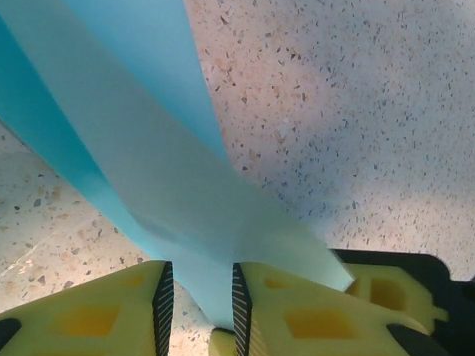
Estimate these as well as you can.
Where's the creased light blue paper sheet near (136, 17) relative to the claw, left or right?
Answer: left
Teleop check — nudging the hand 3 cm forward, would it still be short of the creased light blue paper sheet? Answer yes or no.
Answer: yes
